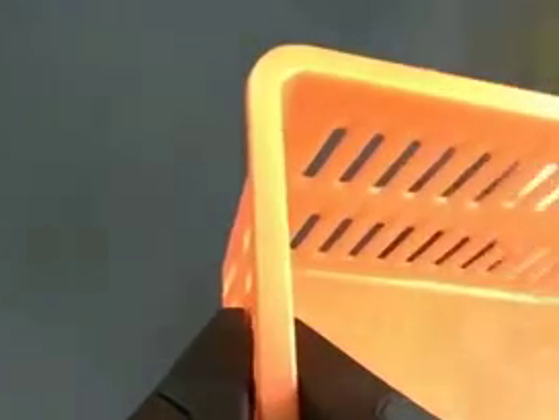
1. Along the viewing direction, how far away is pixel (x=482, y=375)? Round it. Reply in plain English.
Looking through the camera, pixel (x=482, y=375) is about 19 cm away.
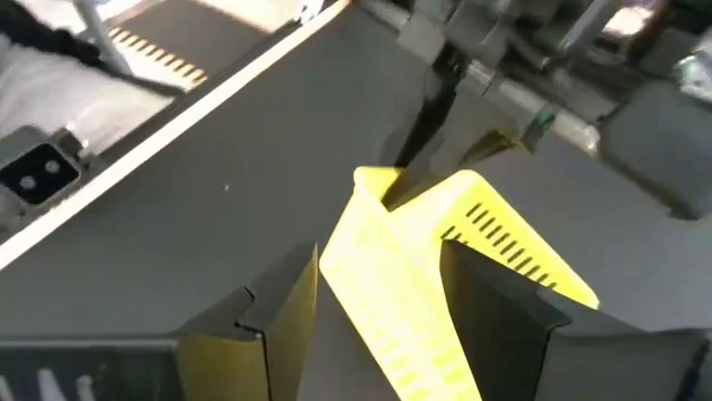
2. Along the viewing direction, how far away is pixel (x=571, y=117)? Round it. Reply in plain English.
Looking through the camera, pixel (x=571, y=117) is about 13 cm away.
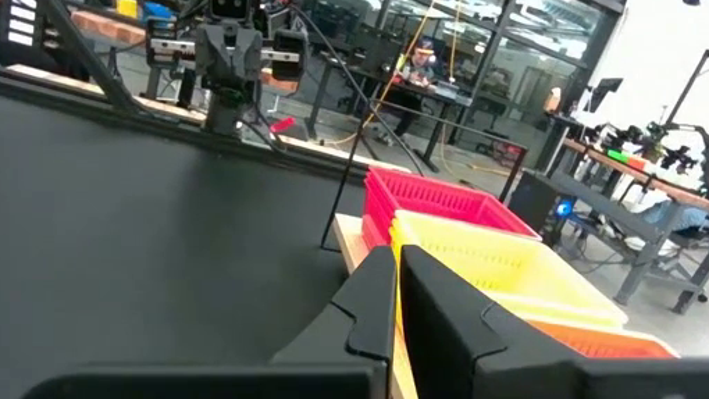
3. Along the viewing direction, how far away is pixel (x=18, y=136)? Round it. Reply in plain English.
Looking through the camera, pixel (x=18, y=136) is about 54 cm away.
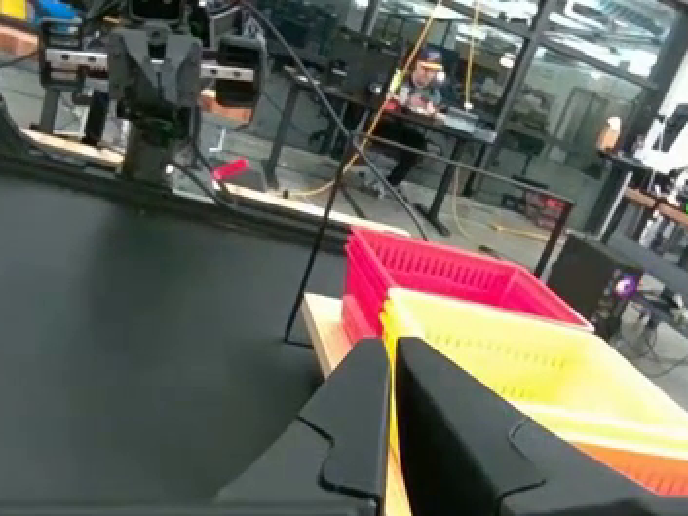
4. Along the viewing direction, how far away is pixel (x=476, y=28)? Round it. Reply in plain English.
Looking through the camera, pixel (x=476, y=28) is about 386 cm away.
